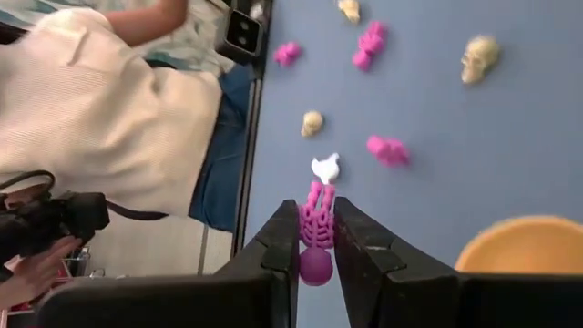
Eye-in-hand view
(1) What's the camera's distance to the small cream plastic skull located at x=483, y=49? Roughly is fine.
Solution: Around 16 centimetres.
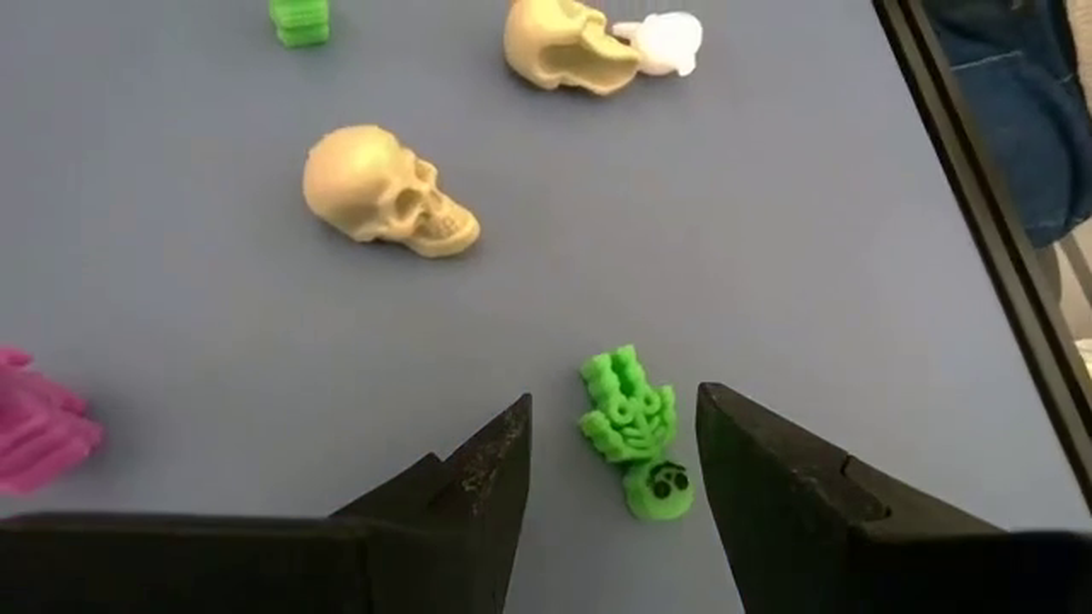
(2) What's the camera's distance to the cream skull located at x=372, y=193? Roughly is fine.
Solution: Around 10 centimetres.
